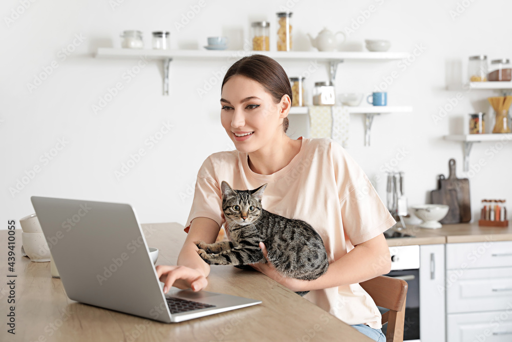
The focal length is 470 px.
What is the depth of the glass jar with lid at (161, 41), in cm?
278.9
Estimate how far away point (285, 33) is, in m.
2.904
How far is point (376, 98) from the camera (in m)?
3.057
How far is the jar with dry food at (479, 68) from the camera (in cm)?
316.6
